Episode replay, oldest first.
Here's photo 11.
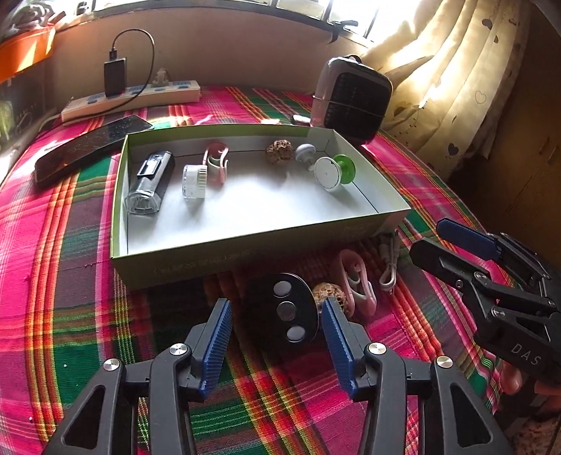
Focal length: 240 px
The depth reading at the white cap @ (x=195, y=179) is 16.7 centimetres.
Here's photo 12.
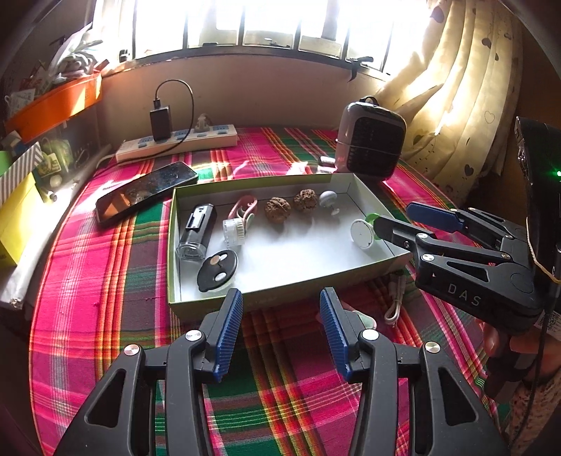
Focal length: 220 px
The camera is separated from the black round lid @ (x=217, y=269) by 17.3 centimetres.
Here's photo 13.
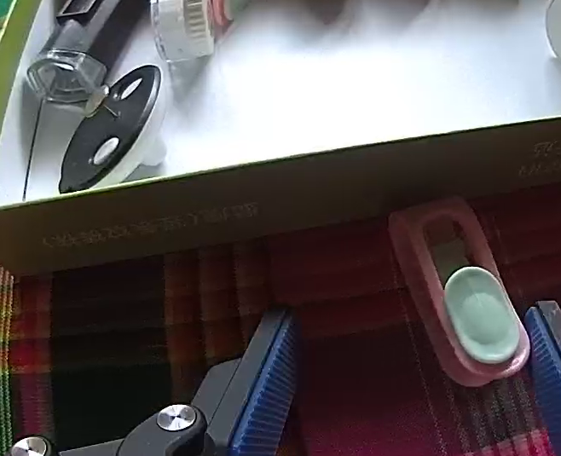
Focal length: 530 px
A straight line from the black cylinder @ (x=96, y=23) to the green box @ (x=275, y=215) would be 9.8 centimetres long.
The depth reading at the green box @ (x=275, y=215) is 13.5 centimetres.
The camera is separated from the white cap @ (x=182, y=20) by 15.9 centimetres.
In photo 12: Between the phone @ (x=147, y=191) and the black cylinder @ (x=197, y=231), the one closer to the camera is the black cylinder.
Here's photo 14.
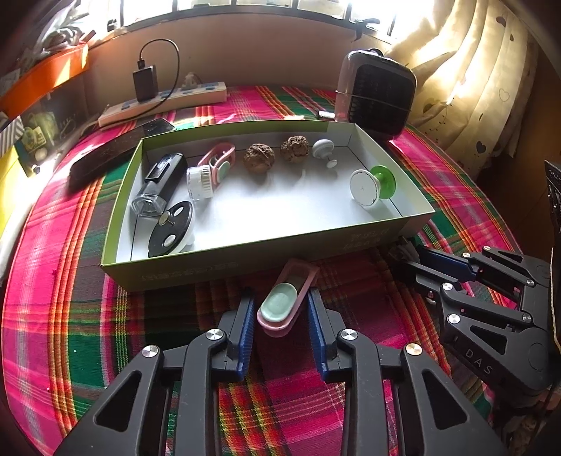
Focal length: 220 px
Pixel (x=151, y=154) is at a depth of 18.1 centimetres.
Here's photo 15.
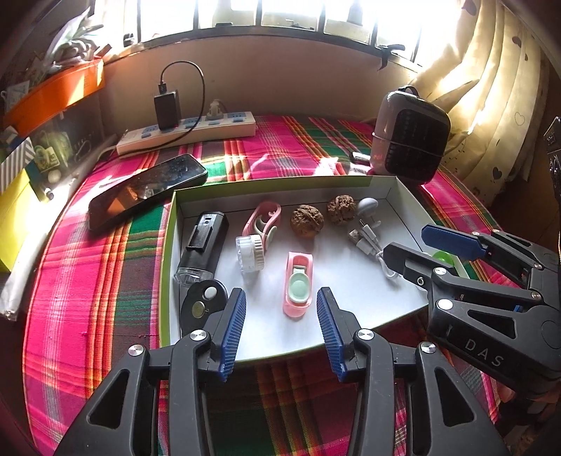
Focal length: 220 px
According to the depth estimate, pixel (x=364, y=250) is 18.9 centimetres from the camera.
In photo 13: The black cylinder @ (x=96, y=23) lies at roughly 16.7 centimetres from the camera.
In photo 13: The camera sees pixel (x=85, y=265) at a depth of 14.5 centimetres.
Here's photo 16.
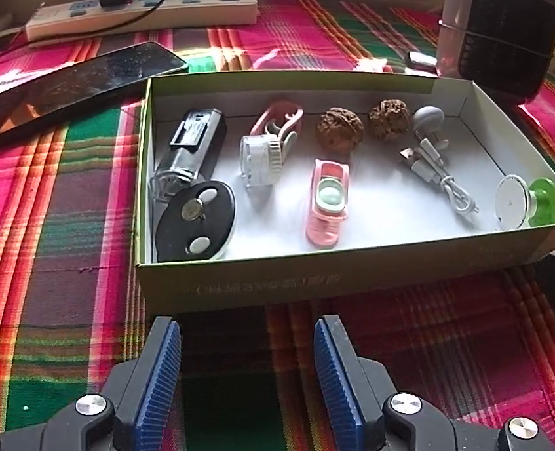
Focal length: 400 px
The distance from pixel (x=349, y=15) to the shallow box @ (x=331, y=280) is 41.9 centimetres.
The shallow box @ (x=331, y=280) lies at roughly 16.6 centimetres from the camera.
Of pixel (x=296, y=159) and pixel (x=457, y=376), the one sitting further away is pixel (x=296, y=159).
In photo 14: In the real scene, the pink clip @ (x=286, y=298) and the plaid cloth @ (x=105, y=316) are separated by 12.3 centimetres, point to point.
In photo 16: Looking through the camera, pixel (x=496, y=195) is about 22.6 centimetres away.
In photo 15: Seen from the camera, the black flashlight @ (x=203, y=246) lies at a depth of 15.1 centimetres.
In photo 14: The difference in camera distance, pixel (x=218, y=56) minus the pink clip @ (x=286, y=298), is 24.5 centimetres.
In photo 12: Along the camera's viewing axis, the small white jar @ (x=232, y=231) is 20.0 centimetres out.
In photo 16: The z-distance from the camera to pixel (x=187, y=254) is 16.6 centimetres.
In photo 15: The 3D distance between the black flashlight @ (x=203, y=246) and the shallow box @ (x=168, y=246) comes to 2.7 centimetres.
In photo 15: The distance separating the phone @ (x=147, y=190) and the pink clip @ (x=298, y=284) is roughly 20.1 centimetres.
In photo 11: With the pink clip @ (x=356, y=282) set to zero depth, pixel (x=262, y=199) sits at 5.3 centimetres.
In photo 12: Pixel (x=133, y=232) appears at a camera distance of 21.5 centimetres.
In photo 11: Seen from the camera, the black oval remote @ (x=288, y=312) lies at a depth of 12.1 centimetres.
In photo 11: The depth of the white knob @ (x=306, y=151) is 24.7 centimetres.
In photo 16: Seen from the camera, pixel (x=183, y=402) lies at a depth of 14.1 centimetres.
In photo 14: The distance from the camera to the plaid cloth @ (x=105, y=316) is 10.4 centimetres.
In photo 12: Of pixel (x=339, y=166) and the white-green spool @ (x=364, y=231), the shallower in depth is the white-green spool @ (x=364, y=231).
